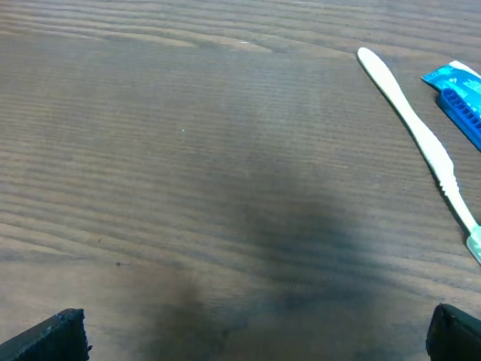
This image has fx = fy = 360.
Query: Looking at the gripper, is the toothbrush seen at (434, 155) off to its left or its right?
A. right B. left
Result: A. right
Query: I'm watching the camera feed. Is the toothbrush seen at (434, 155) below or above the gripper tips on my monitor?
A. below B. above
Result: B. above
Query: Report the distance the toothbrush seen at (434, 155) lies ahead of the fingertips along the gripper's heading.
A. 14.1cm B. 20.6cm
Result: A. 14.1cm
